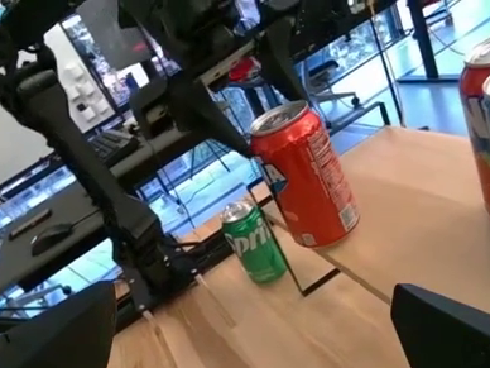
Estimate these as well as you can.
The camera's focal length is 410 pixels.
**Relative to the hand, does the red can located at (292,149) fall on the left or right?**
Confirmed: right.

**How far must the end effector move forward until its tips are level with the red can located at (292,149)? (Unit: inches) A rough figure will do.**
Roughly 9 inches.

